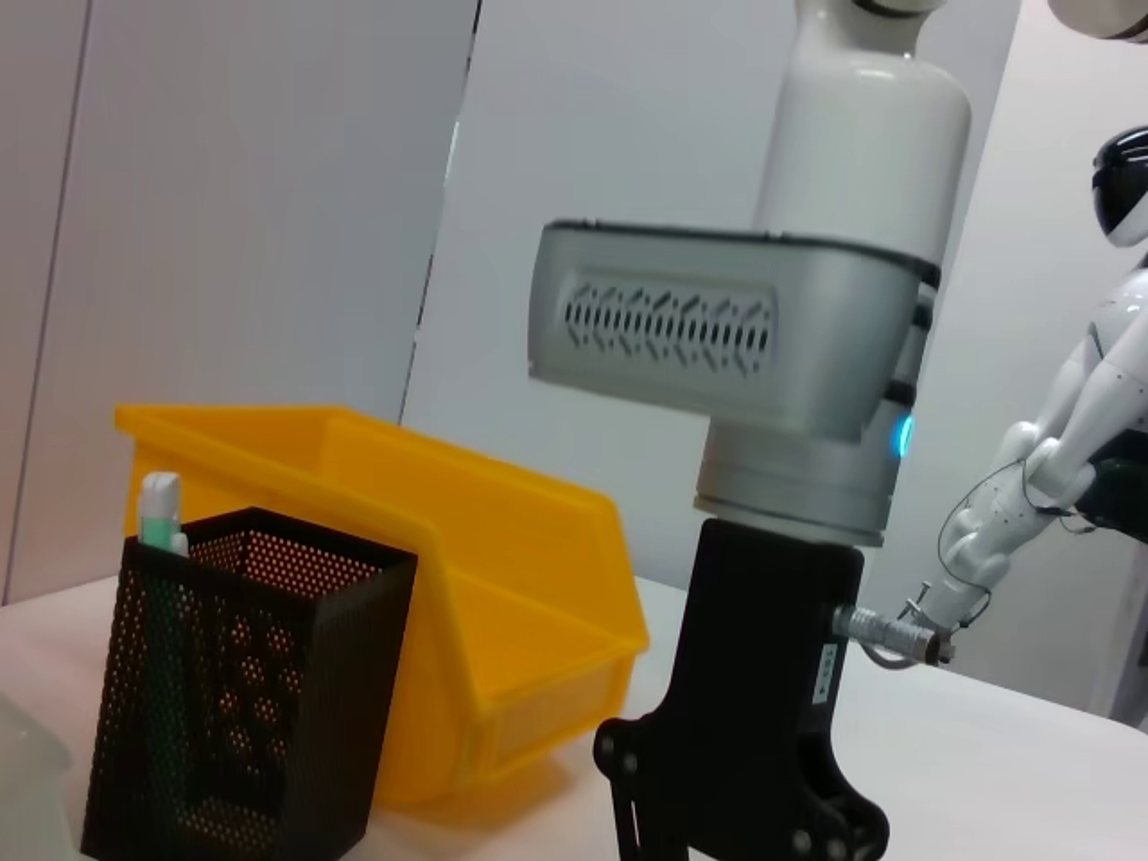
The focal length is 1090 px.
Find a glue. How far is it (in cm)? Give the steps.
Pixel: (162, 522)
Edges: (163, 472), (163, 549)
Size in pixels = 549 - 472 = 77 px
Actual size ≈ 2.5 cm
Depth = focal length · actual size / size in pixels = 1090 · 2.5 / 77 = 35.4 cm
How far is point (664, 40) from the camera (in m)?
0.831
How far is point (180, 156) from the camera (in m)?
0.584
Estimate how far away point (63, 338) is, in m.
0.539
